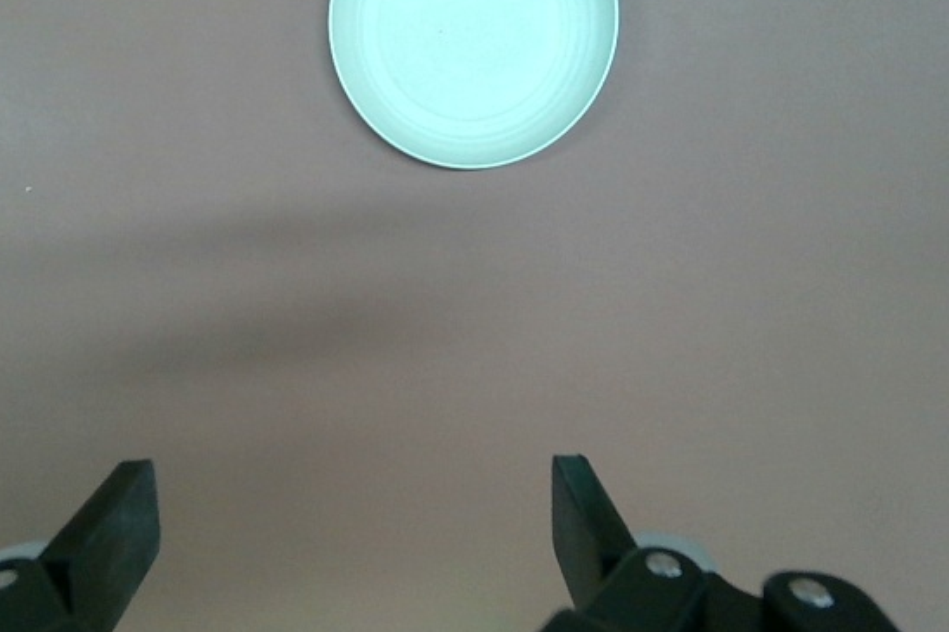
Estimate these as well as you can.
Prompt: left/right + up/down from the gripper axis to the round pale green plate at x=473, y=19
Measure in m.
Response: Right: 0.074 m, up: 0.180 m.

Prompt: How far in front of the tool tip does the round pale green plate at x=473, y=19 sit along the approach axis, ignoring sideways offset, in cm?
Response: Approx. 39.2 cm.

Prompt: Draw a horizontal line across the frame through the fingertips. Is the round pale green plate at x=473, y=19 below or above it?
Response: Above.

